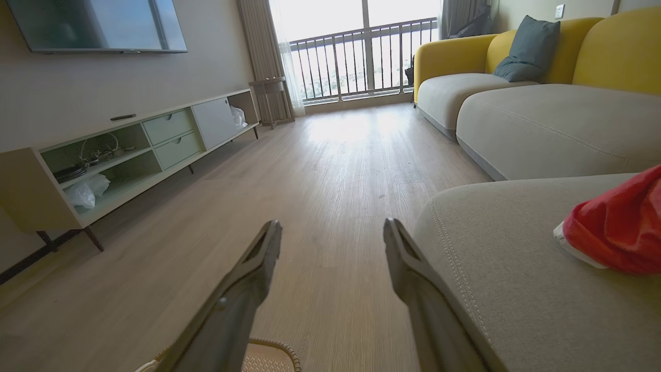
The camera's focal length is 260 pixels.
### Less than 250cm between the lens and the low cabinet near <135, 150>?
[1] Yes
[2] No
1

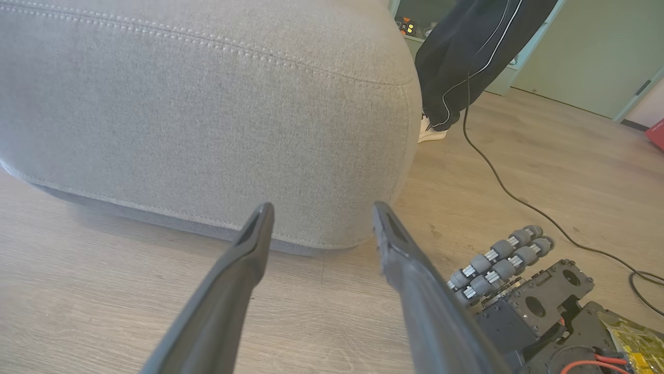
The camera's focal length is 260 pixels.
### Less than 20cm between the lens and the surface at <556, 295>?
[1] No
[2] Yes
1

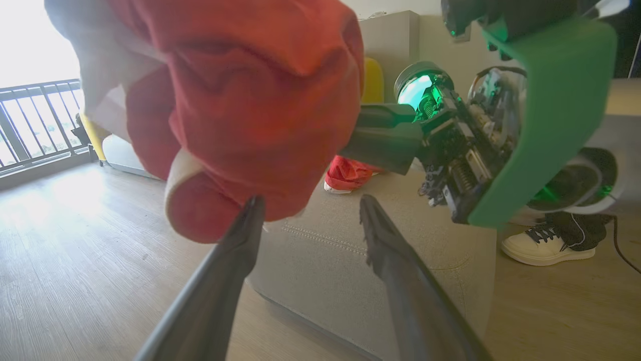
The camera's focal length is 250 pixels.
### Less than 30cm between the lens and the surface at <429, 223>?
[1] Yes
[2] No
2

